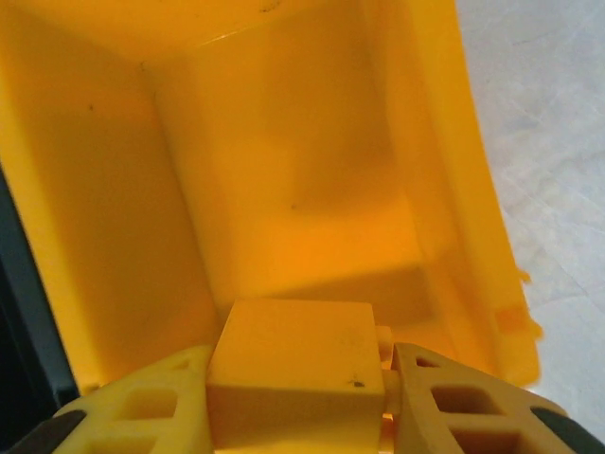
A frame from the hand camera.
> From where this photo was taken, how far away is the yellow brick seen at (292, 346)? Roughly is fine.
About 8 centimetres from the camera.
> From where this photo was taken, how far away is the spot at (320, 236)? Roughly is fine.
About 16 centimetres from the camera.
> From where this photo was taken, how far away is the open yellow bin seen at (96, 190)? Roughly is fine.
About 11 centimetres from the camera.
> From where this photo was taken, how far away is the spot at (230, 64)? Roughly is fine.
About 16 centimetres from the camera.
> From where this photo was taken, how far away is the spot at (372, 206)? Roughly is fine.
About 16 centimetres from the camera.
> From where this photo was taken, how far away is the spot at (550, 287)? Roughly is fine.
About 16 centimetres from the camera.
